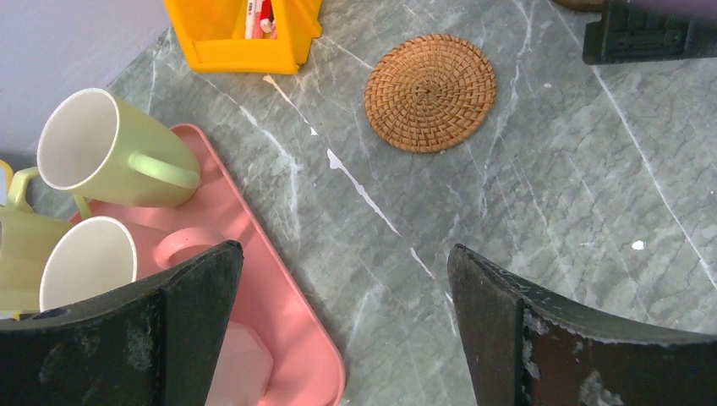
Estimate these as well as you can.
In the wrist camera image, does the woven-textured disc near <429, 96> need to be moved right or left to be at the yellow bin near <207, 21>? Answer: left
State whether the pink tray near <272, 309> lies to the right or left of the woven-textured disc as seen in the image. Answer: left
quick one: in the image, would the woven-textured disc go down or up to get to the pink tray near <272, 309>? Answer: down
